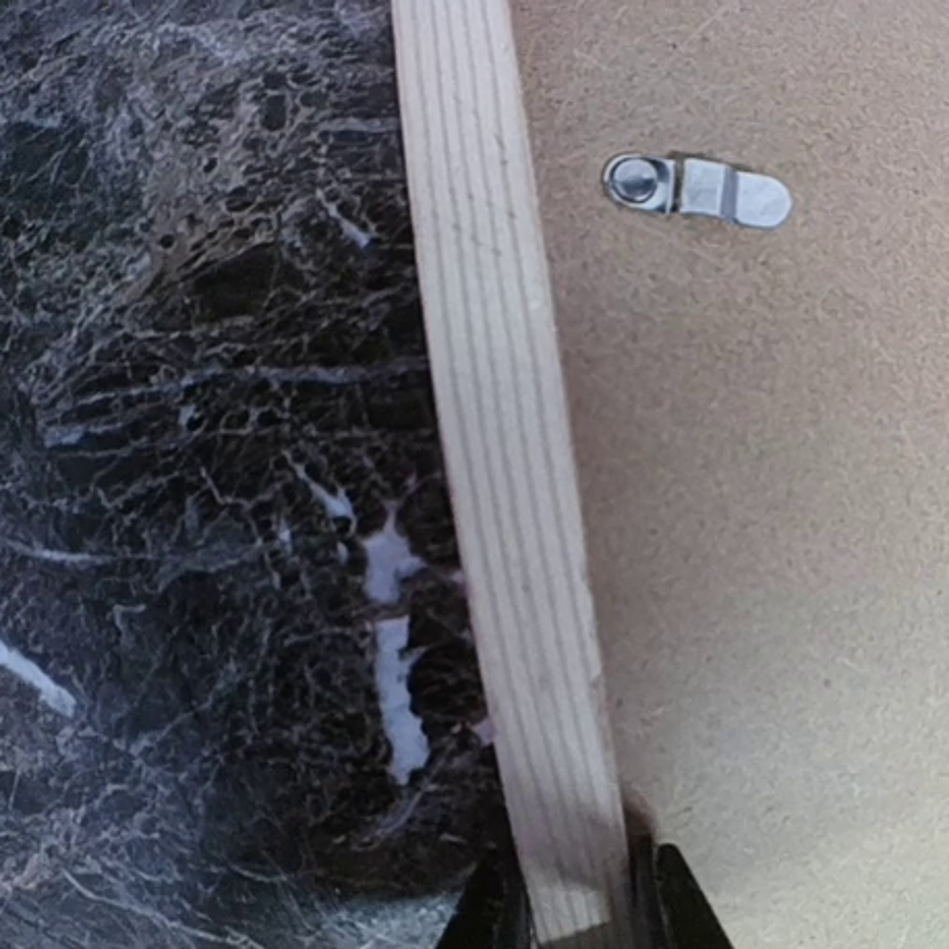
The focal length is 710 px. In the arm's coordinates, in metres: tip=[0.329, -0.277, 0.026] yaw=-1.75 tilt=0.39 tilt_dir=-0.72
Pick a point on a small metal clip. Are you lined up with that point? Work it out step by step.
Small metal clip: at (651, 185)
Spot straight below the gripper: (567, 838)
Gap right in the image ≈ 0.015 m
Gap up in the image ≈ 0.099 m
Image right, in the arm's axes = (cos(yaw), sin(yaw)) = (cos(-1.75), sin(-1.75)) = (-0.178, -0.984)
Image up, in the arm's axes = (-sin(yaw), cos(yaw)) = (0.984, -0.178)
Move = gap right × image right + gap up × image up = 0.015 × (-0.178, -0.984) + 0.099 × (0.984, -0.178) = (0.095, -0.032) m
Target = tip + move = (0.329, -0.277) + (0.095, -0.032) = (0.424, -0.309) m
Length of the move = √(0.095² + (-0.032)²) = 0.100 m
Lined up (within 0.02 m)? 0.100 ≥ 0.02, so no
